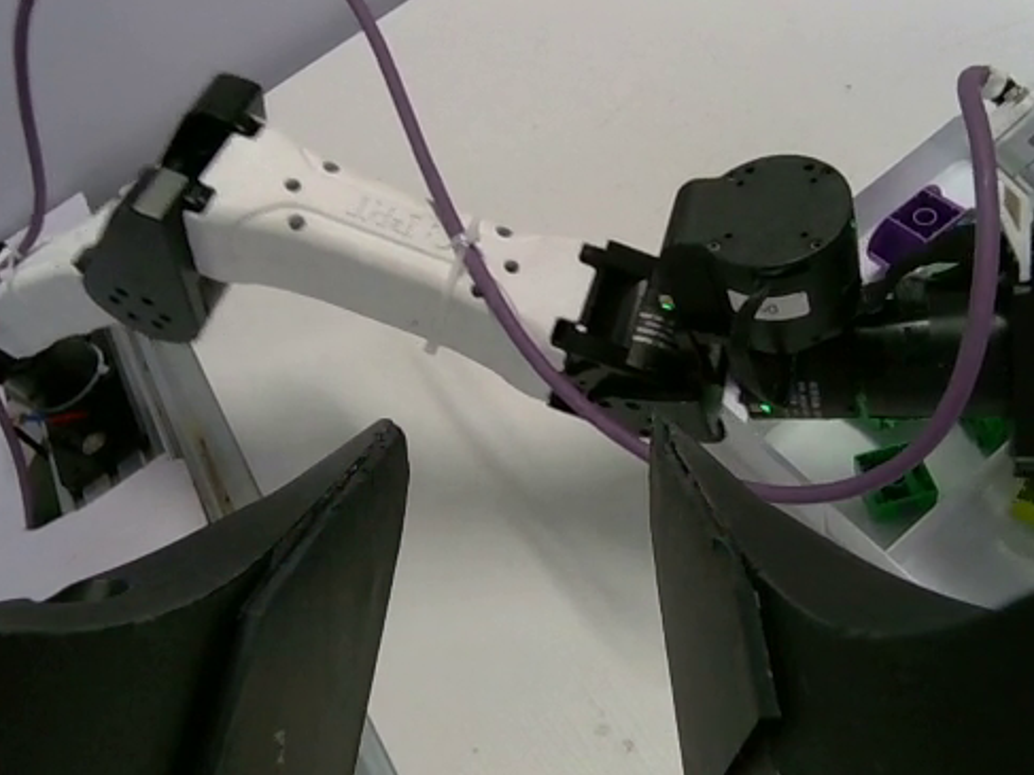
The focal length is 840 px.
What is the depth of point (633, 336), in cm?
36.7
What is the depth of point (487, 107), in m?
0.77
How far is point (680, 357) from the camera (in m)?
0.36
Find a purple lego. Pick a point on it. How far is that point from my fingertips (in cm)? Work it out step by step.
Where the fingertips would meet: at (528, 438), depth ≈ 14.9 cm
Purple lego: at (928, 215), depth ≈ 49.8 cm
Forward = object depth - fingertip depth = 49.8 - 14.9 = 34.9 cm
Right of the fingertips ≈ 22.6 cm
Down from the fingertips ≈ -9.5 cm
Total distance = sqrt(forward^2 + right^2 + down^2) = sqrt(34.9^2 + 22.6^2 + (-9.5)^2) = 42.6 cm
